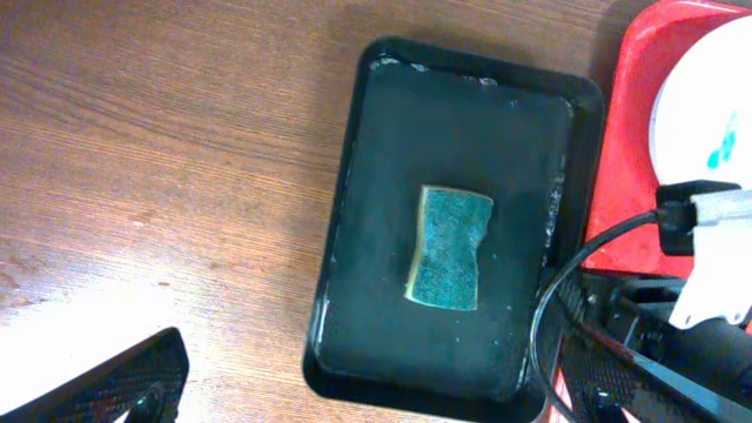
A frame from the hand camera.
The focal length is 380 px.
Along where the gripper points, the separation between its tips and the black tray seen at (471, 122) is 247 mm.
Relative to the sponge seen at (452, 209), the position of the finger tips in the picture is lower.
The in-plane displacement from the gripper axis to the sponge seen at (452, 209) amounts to 59 mm right and 55 mm down.
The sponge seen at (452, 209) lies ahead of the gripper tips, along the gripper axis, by 195 mm.
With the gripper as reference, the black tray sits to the right.
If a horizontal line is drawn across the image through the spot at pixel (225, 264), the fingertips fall below it.
